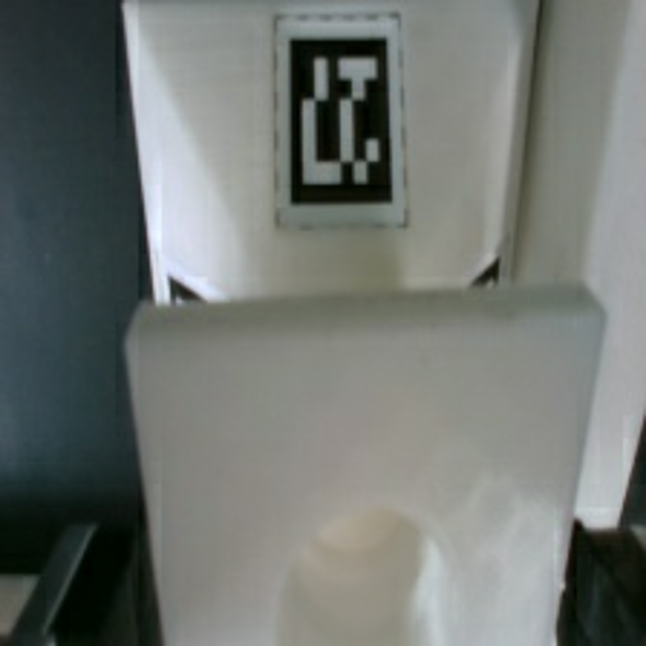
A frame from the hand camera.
Input: Is point (465,93) at a shallower depth than point (96,399)? Answer yes or no.
Output: yes
Input: Distance of point (41,457) from the lens? Give it in cm.
Output: around 12.3 cm
Input: Quick one: point (33,263) nearer the lens than point (266,44)? Answer yes or no.
Output: no
Input: Measure point (33,263) to point (41,457), straight line. Give it in cm.
Output: around 3.2 cm
Input: Can you tell how far point (38,359) is from the camera? Give it in cm.
Output: around 11.6 cm
Input: So how far away from us is point (520,82) in this picture? Give it in cm.
Output: around 10.2 cm
